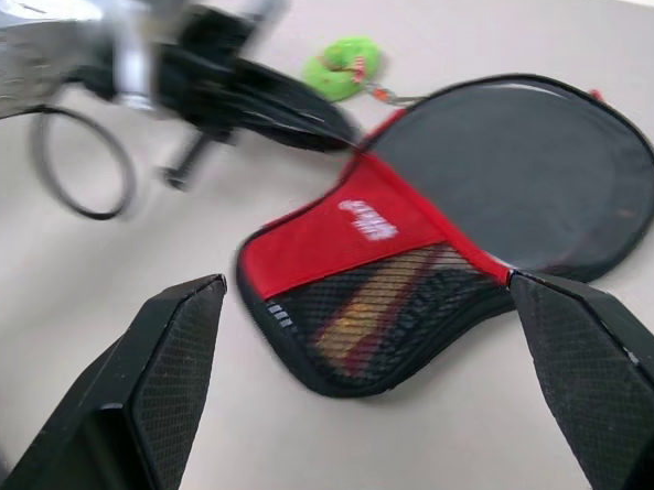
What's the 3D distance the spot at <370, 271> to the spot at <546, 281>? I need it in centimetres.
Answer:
About 15.2 centimetres, straight-line.
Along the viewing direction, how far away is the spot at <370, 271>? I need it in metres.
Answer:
Maybe 0.242 metres.
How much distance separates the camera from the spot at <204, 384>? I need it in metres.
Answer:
Around 0.089 metres.
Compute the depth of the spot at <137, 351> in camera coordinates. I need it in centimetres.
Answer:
6.6 centimetres from the camera.
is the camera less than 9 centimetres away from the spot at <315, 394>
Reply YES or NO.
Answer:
NO
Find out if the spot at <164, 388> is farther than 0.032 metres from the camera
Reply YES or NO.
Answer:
YES
